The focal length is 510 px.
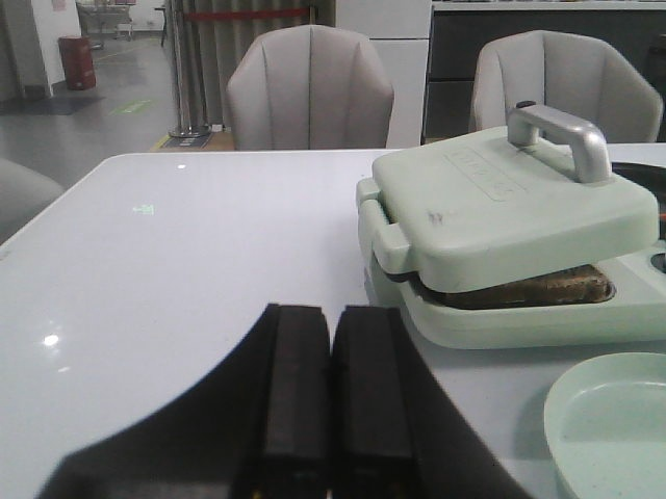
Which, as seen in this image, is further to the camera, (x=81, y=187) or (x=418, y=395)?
(x=81, y=187)

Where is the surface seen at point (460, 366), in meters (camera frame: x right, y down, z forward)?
(0.095, 0.106, 0.386)

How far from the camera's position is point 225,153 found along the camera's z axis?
909 millimetres

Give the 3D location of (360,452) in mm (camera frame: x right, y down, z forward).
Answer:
(4, 31, 71)

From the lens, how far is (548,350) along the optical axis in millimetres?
401

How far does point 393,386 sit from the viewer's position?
0.085 m

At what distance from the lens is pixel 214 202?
0.698 metres

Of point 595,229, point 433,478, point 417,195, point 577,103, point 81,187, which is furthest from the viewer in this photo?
point 577,103

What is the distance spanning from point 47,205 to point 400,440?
756 millimetres

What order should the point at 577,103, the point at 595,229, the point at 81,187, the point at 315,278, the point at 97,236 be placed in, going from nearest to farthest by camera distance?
the point at 595,229 → the point at 315,278 → the point at 97,236 → the point at 81,187 → the point at 577,103

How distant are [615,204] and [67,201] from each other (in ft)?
2.171

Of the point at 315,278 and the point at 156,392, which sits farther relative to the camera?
the point at 315,278

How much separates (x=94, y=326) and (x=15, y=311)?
3.31 inches

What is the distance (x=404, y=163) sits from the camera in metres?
0.514

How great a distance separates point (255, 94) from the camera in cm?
146.9

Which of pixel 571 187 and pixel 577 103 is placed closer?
pixel 571 187

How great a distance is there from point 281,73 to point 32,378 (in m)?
1.249

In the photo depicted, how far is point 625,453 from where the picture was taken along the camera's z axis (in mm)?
307

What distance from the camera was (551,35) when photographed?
1360 mm

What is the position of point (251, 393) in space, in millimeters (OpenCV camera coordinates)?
(-13, 26, 79)

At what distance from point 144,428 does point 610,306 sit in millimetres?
365

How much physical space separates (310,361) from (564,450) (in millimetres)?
281

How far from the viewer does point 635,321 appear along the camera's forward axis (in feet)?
1.207
